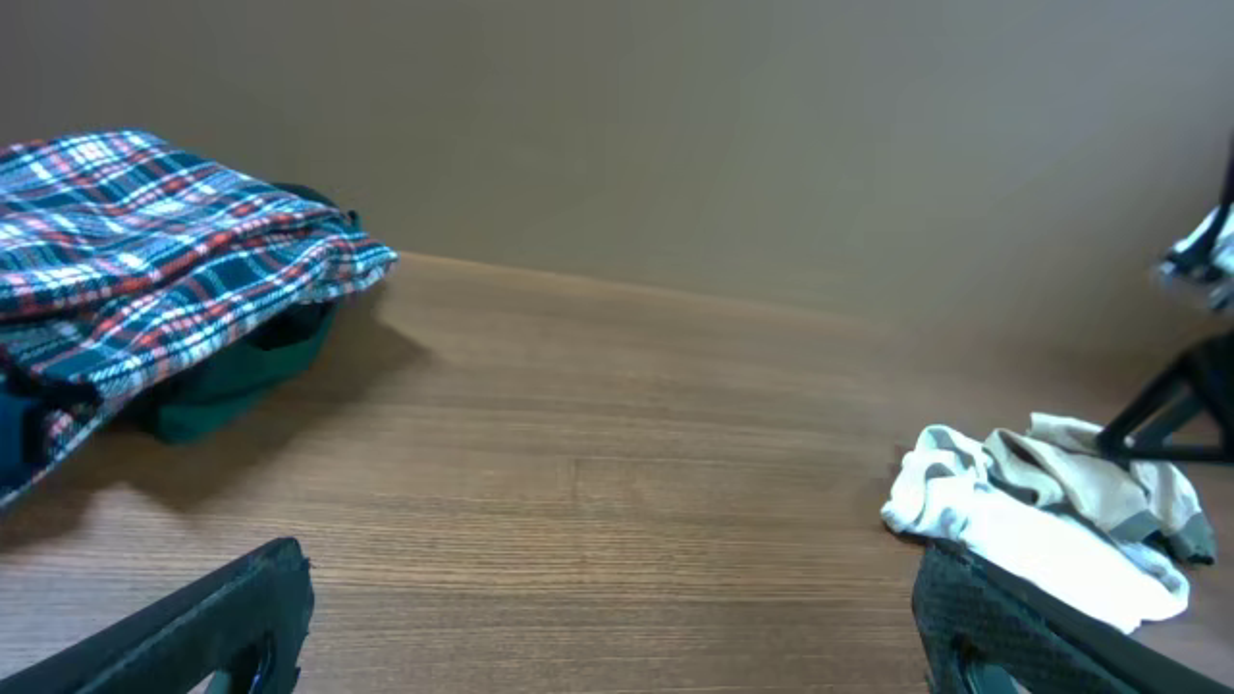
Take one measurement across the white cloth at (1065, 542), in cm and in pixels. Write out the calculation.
Physical span ≈ 19.8 cm
Edge pixels: (900, 470), (1188, 596)
Span in pixels = √((1188 - 900)² + (596 - 470)²) = 314 px
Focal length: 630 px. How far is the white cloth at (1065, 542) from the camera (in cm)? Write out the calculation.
Depth = focal length · physical span / span in pixels = 630 · 19.8 / 314 = 39.7 cm
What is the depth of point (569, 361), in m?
0.48
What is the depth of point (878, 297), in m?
0.70
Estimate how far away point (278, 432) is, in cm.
34.8
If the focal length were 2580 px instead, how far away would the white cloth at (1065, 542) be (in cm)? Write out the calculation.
Depth = focal length · physical span / span in pixels = 2580 · 19.8 / 314 = 162.7 cm
